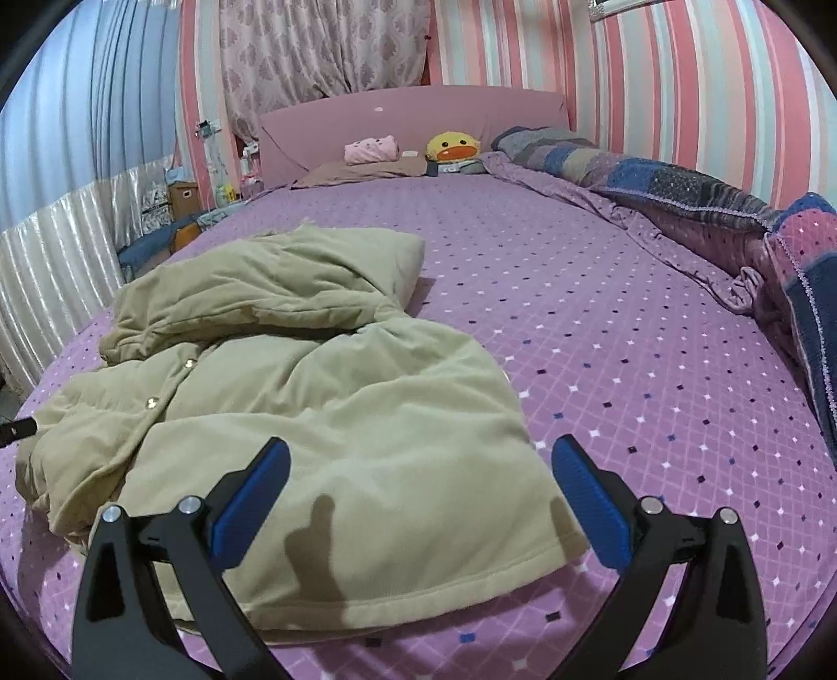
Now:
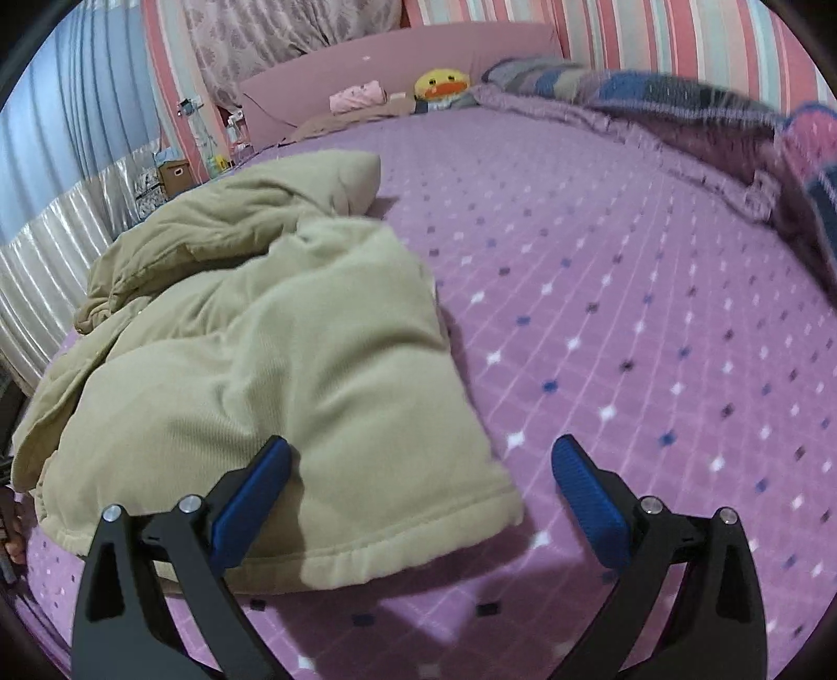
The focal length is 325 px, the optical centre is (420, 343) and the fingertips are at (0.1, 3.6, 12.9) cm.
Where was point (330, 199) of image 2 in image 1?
[393, 286]
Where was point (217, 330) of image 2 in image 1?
[312, 408]
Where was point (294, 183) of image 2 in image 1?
[360, 264]
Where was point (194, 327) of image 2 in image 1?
[284, 400]
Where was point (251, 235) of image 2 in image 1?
[326, 313]
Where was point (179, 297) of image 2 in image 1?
[252, 362]
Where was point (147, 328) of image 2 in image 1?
[221, 389]
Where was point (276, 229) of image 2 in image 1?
[353, 313]
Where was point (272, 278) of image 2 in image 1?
[372, 368]
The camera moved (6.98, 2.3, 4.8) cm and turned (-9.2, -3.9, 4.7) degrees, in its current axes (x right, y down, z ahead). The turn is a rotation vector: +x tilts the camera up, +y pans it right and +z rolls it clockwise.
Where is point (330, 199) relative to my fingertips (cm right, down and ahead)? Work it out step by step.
Match in image 1: (393, 286)
Lens distortion: too large to triangulate
Depth ≈ 27.1 cm
Right of the camera ≈ -8.4 cm
Down from the camera ≈ -13.4 cm
Offset = (right, down, depth) - fingertips = (-8.4, -13.4, 27.1) - (0.1, 3.6, 12.9) = (-8.5, -17.0, 14.2) cm
Is that point where the fingertips would close? no
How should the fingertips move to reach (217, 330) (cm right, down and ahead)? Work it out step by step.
Match in image 1: (312, 408)
Lens distortion: too large to triangulate
Depth ≈ 17.2 cm
Right of the camera ≈ -12.5 cm
Down from the camera ≈ -0.8 cm
Offset = (right, down, depth) - fingertips = (-12.5, -0.8, 17.2) - (0.1, 3.6, 12.9) = (-12.6, -4.4, 4.3) cm
Is that point where the fingertips would close? no
